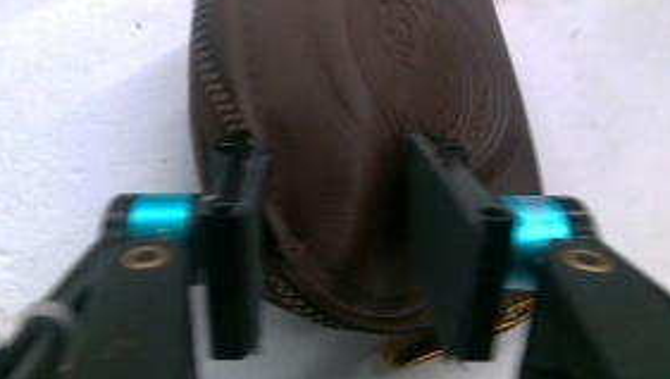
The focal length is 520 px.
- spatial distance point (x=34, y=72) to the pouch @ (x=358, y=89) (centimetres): 10.7
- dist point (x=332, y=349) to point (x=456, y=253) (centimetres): 5.5
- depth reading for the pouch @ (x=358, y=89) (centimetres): 11.7
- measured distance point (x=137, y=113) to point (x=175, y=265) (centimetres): 9.8
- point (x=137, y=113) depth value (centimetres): 15.2
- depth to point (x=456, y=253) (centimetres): 8.4
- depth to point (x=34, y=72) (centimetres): 15.4
